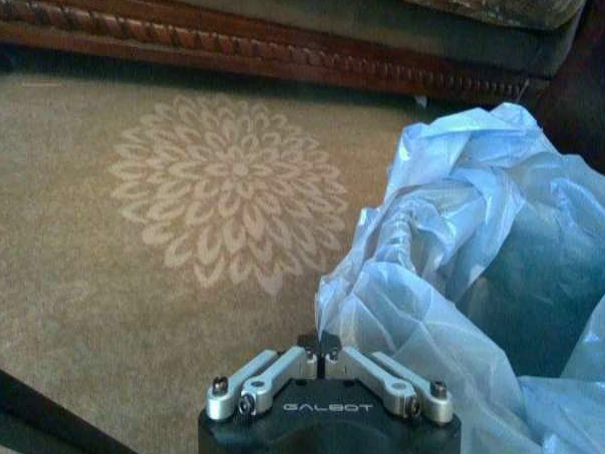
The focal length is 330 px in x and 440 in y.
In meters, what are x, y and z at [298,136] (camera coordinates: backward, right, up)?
(-0.765, -0.009, 0.160)

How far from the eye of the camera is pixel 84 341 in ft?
1.23

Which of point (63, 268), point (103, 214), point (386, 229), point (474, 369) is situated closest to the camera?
point (474, 369)

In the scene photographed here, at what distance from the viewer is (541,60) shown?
3.369 feet

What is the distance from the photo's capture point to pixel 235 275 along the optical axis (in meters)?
0.49

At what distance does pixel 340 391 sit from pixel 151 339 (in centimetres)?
33.9

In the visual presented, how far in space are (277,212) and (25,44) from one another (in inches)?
18.10

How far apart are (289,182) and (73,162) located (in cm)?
37.3

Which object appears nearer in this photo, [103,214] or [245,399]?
[245,399]

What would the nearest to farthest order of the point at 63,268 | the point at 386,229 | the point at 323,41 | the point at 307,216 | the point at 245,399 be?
the point at 245,399 < the point at 386,229 < the point at 63,268 < the point at 307,216 < the point at 323,41

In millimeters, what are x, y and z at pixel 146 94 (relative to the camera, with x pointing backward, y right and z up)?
(-690, -333, 211)

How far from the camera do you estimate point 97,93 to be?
64.7cm

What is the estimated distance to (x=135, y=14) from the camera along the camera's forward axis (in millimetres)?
570

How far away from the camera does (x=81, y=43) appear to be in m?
0.56

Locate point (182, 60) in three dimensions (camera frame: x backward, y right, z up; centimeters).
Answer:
(-64.2, -23.6, 24.6)

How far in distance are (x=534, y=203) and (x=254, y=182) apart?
1.505ft

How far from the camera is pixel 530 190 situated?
280 millimetres

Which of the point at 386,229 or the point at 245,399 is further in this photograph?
the point at 386,229

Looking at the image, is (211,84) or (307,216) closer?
(307,216)

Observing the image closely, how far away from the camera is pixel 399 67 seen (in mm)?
838

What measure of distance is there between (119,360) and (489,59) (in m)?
1.08

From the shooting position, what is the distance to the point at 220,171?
620 mm

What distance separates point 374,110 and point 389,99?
4.27 inches
